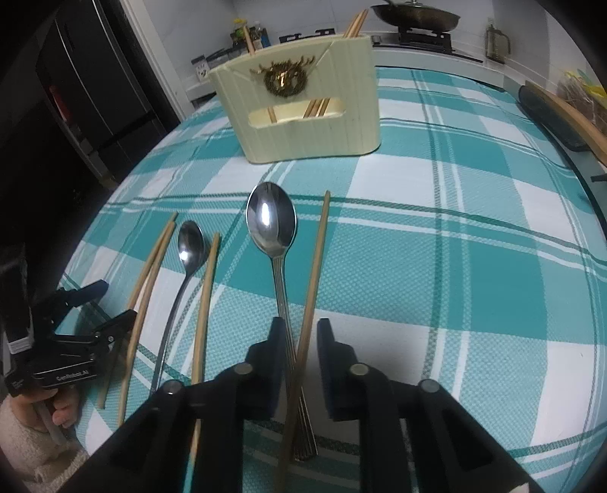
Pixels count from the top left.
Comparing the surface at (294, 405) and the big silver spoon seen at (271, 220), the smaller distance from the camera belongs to the surface at (294, 405).
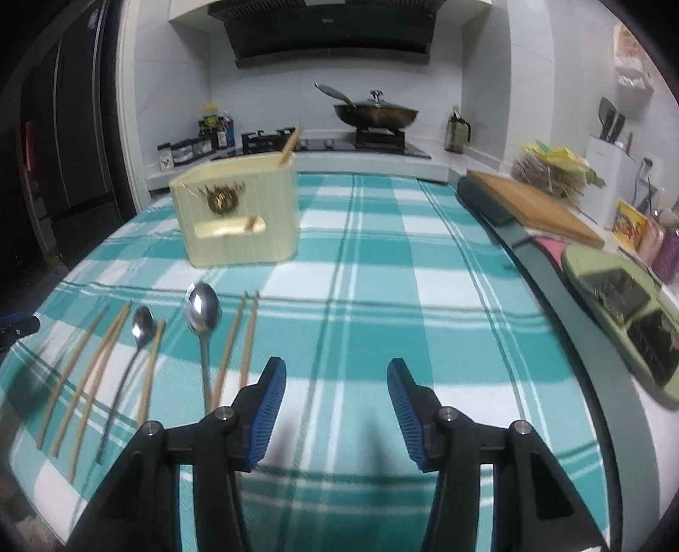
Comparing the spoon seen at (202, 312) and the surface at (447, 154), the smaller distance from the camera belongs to the spoon seen at (202, 312).
